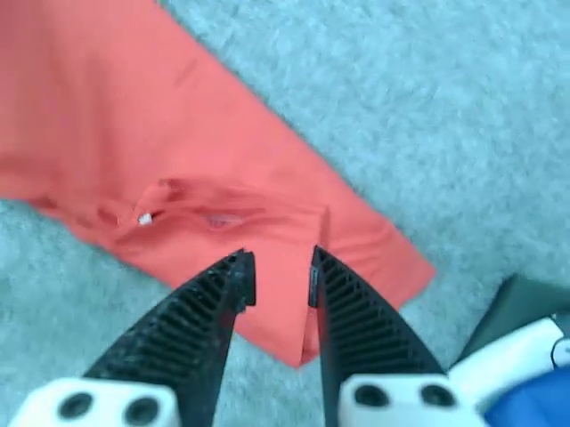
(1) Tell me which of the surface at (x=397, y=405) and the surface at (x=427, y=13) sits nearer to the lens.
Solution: The surface at (x=397, y=405)
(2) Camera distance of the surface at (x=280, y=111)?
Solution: 25.1 cm
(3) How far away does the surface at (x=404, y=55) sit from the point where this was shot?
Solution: 25.1 cm
